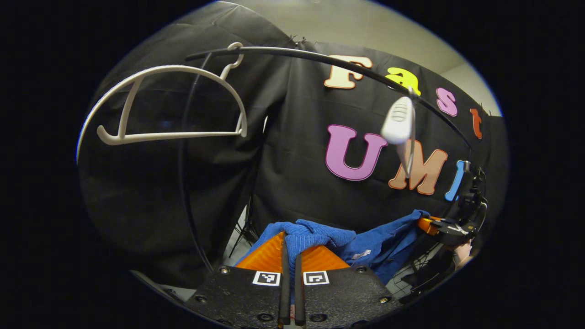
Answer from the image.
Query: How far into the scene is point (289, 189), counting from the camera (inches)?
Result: 32.9 inches
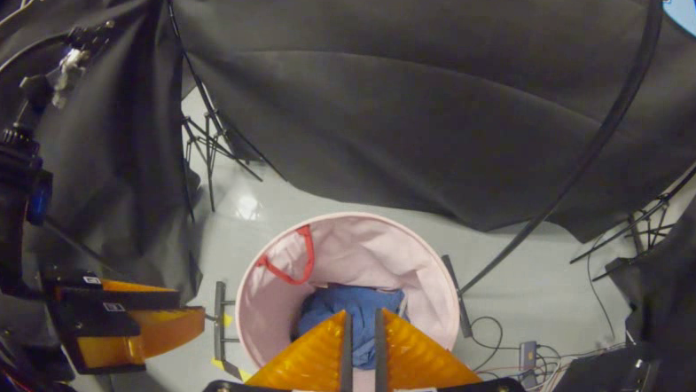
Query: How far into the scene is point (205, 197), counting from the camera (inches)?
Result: 39.2 inches
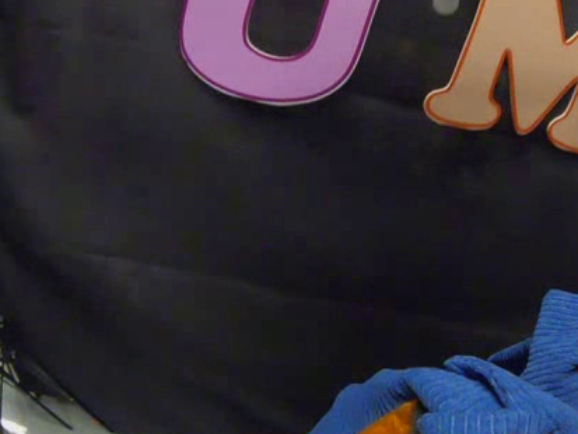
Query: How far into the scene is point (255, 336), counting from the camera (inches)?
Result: 28.5 inches
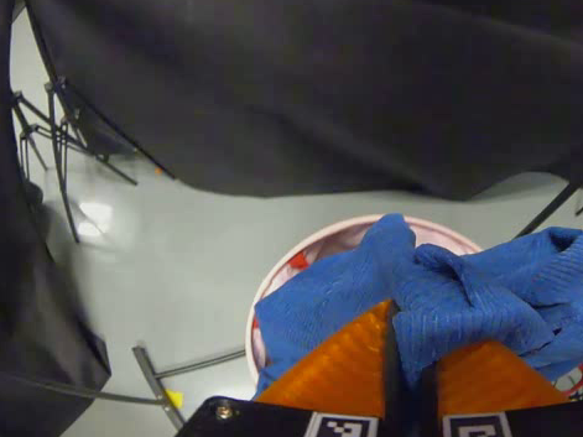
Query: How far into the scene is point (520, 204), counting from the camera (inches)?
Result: 36.1 inches
